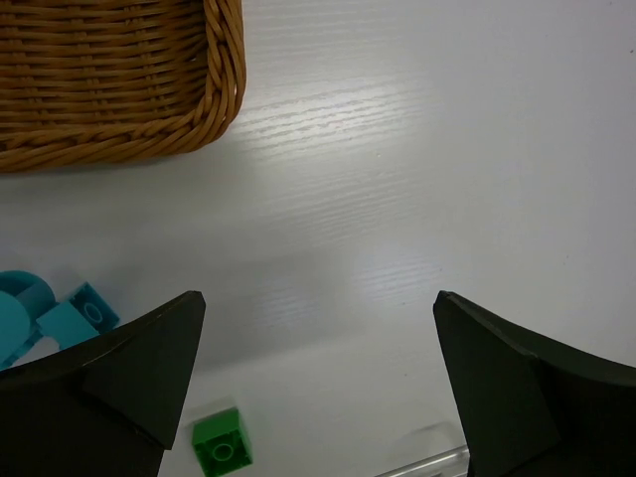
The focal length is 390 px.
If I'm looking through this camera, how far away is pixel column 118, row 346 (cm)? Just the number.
9.1
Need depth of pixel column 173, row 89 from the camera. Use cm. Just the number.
21.3
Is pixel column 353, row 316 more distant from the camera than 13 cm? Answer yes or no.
yes
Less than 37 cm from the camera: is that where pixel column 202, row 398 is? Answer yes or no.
yes
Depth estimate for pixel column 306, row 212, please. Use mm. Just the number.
253
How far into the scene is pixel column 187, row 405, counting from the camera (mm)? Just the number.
263
